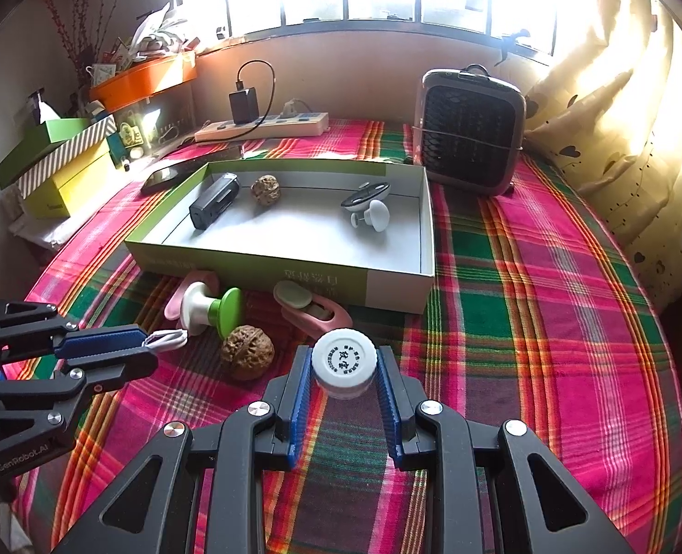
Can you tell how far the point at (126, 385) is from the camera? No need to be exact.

0.14 metres

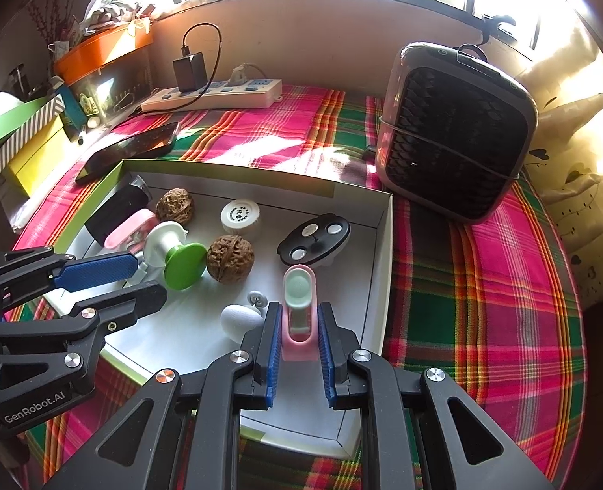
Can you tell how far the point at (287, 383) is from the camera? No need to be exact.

0.11 metres

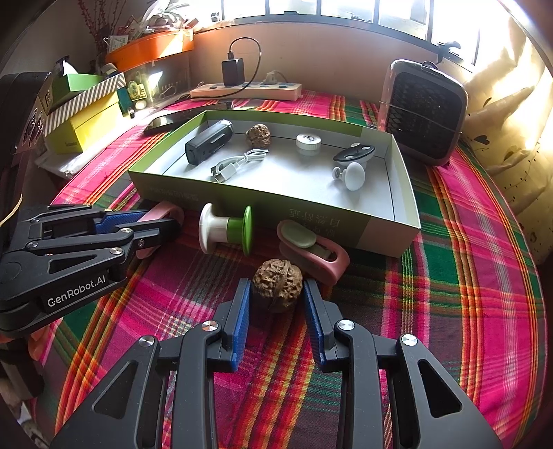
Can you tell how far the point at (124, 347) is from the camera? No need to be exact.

0.10 metres

